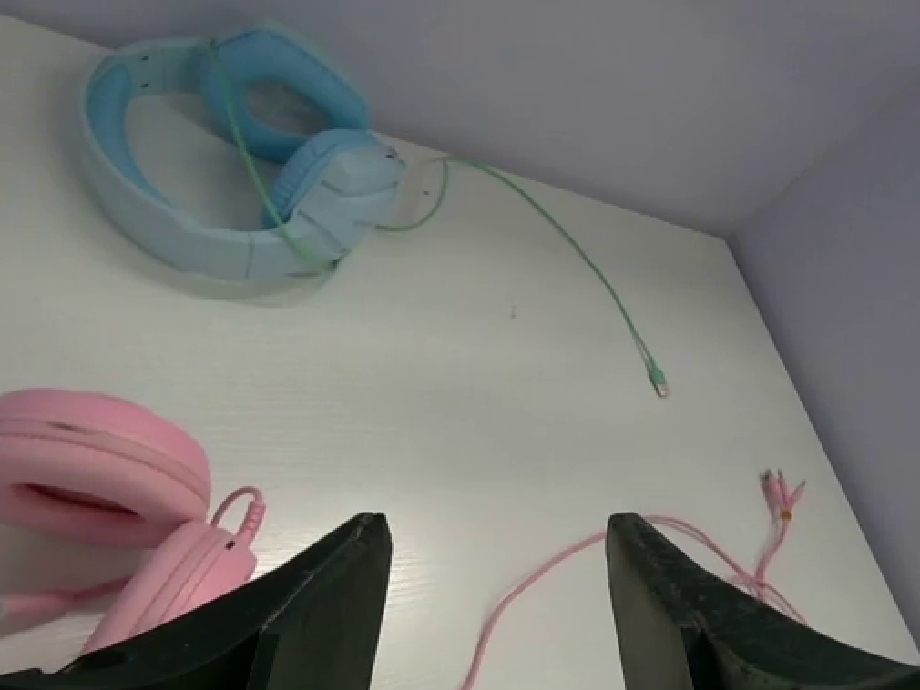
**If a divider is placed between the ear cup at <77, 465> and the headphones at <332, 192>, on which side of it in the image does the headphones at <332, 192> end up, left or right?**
right

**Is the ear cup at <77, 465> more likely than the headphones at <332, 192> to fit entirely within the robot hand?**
yes

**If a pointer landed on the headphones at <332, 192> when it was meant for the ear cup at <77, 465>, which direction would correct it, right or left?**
left

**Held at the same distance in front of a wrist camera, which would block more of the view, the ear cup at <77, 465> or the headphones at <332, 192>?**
the headphones

